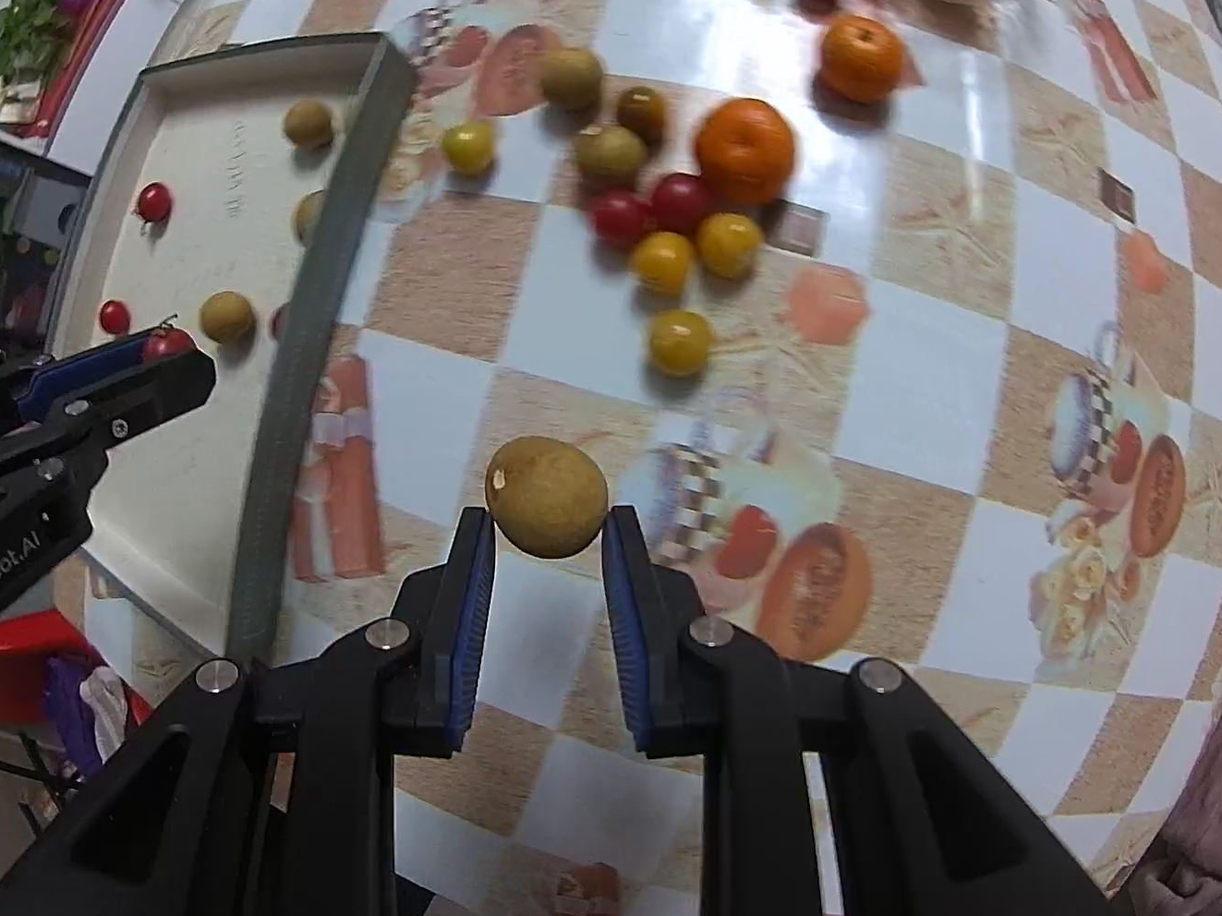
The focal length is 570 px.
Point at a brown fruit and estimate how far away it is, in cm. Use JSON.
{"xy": [546, 495], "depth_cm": 10.8}
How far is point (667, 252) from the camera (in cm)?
18.2
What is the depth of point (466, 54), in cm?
23.5
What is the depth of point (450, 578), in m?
0.088
